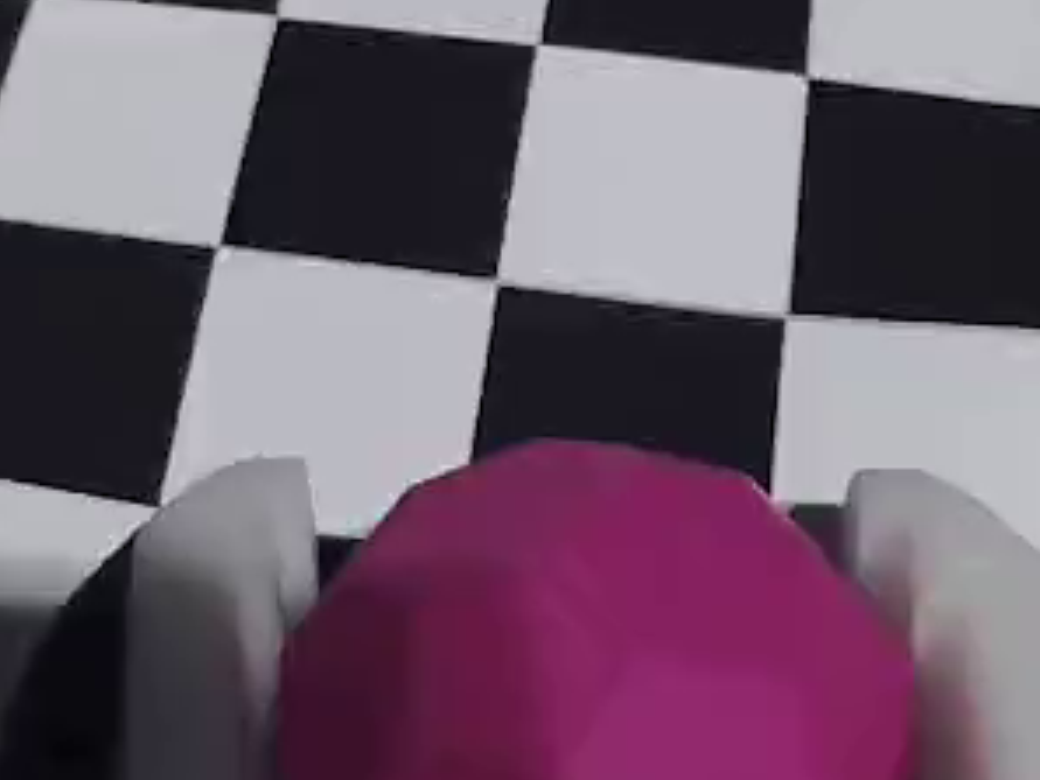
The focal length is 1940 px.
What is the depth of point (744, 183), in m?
0.137
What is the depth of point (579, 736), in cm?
8.2
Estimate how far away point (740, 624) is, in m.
0.089
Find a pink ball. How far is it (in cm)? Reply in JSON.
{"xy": [593, 771], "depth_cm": 8.2}
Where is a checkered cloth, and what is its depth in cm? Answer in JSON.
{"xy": [1027, 29], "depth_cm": 14.5}
